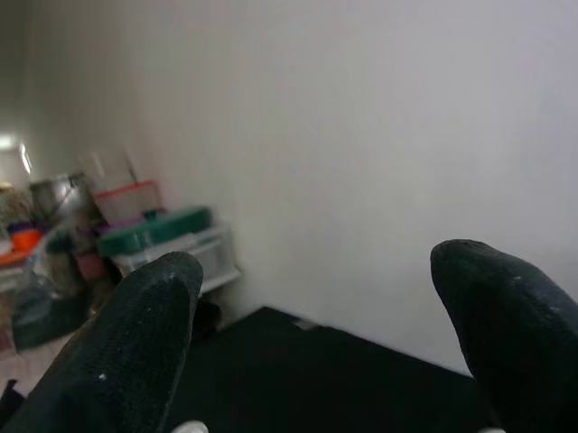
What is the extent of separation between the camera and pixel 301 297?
0.829 meters

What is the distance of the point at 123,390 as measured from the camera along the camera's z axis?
0.061 metres

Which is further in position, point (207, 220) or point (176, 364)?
point (207, 220)

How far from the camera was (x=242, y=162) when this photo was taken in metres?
0.844

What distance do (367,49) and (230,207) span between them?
50.8cm

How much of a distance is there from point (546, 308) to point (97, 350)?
78 mm

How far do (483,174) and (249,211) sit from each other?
1.736ft

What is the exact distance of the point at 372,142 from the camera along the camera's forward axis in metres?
0.590

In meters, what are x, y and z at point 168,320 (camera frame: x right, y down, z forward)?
(-0.026, 0.021, 0.076)

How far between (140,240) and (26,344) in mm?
396

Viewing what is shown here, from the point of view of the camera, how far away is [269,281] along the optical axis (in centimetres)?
89.0

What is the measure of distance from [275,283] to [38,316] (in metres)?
0.613

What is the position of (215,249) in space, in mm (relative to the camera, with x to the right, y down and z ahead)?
(-196, 82, 923)

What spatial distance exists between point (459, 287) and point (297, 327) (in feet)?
2.428

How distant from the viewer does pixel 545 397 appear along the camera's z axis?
62 millimetres

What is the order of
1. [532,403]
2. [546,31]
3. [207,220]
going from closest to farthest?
1. [532,403]
2. [546,31]
3. [207,220]

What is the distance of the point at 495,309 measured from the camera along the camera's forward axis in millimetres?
73

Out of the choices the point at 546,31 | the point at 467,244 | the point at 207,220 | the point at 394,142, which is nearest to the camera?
the point at 467,244

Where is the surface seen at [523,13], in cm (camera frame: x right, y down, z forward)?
(25.0, -22.2, 39.7)

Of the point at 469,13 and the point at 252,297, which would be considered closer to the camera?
the point at 469,13

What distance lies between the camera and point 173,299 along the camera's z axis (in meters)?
0.080

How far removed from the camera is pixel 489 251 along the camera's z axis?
0.087 m

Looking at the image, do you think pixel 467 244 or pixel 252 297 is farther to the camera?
pixel 252 297
